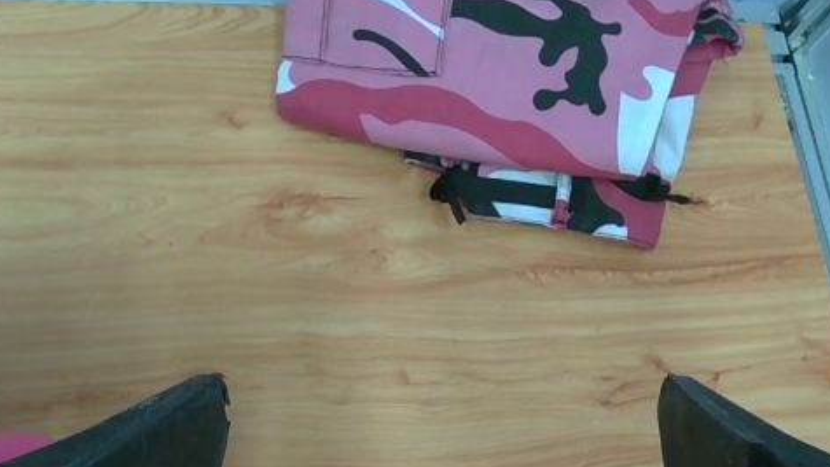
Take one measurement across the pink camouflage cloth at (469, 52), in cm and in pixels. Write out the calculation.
Physical size ≈ 25.6 cm
Edge pixels: (287, 18), (696, 96)
Apparent size = √((696 − 287)² + (96 − 18)²) = 416 px
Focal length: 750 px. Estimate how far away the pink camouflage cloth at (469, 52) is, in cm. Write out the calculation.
Depth = focal length × physical size ÷ apparent size = 750 × 25.6 ÷ 416 = 46.2 cm
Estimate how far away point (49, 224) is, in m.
0.428
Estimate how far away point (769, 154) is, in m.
0.543
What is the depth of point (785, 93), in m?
0.592
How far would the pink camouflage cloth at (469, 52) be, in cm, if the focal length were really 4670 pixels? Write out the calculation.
Depth = focal length × physical size ÷ apparent size = 4670 × 25.6 ÷ 416 = 287.4 cm
